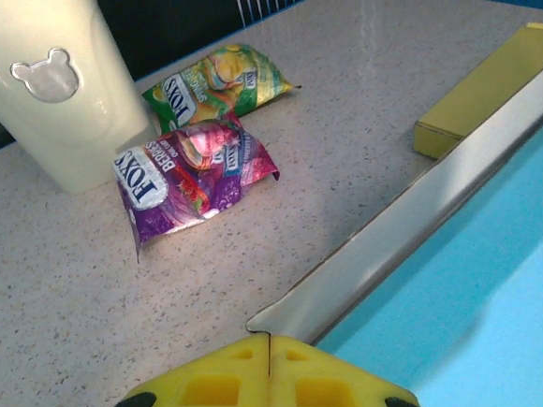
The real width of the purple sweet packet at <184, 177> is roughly 12.9 centimetres.
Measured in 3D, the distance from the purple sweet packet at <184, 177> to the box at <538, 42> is 36.1 centimetres.
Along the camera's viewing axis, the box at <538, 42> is 34.8 centimetres out.
